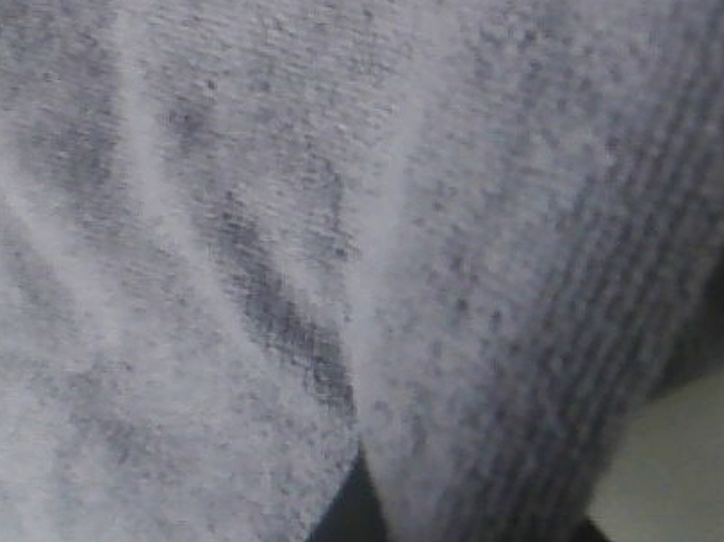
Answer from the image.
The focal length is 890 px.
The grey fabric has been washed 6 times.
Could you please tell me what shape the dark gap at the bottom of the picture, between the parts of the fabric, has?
Roughly triangular
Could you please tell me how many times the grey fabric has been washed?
The grey fabric has been washed 6 times.
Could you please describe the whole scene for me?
A grey, speckled fabric fills most of the view, with soft folds running through it and a ribbed section along the right side. Small dark areas show at the bottom, and a pale surface is visible in the lower right corner. The image is a little blurry.
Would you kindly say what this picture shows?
It shows a blurry close-up of a folded grey knit fabric with a ribbed edge.
I'm trying to tell which is farther from the camera, the spot at column 68, row 509 or the towel at column 305, row 197. Format: JSON
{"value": "spot at column 68, row 509"}
